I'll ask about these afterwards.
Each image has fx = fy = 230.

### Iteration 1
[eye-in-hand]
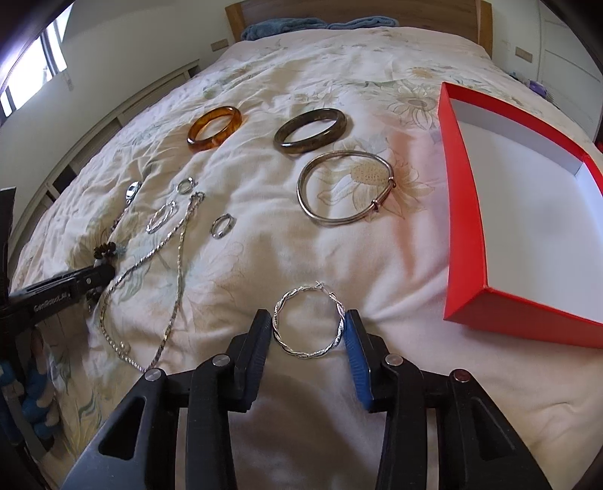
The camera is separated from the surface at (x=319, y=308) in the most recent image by 11.1 cm.

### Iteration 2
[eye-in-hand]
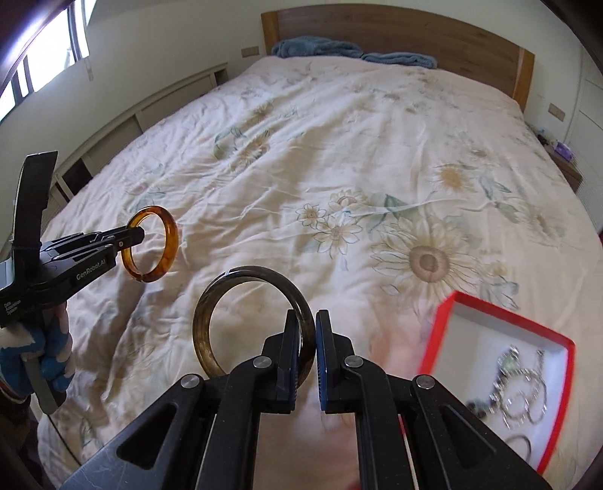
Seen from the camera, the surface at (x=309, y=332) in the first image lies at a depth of 10.6 cm.
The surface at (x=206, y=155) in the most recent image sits 40.0 cm from the camera.
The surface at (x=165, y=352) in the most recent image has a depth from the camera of 20.3 cm.
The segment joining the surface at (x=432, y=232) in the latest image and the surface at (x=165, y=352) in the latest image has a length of 33.7 cm.
